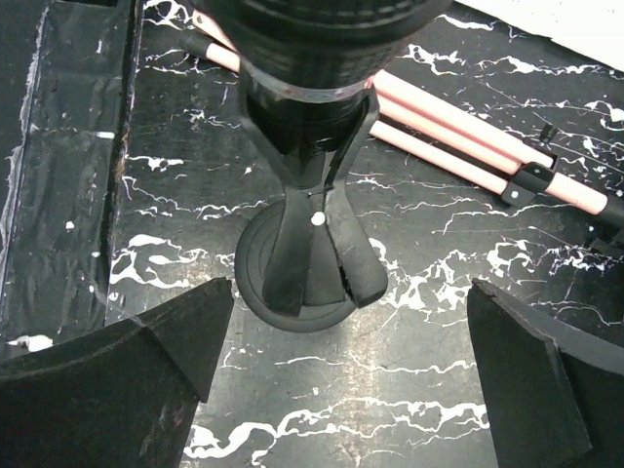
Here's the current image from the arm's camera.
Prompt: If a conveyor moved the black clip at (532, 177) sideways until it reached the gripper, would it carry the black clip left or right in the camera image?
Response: Left.

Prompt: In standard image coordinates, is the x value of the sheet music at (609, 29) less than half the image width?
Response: No.

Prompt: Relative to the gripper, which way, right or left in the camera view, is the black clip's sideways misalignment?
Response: Right.

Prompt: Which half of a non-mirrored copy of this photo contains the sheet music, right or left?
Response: Right.

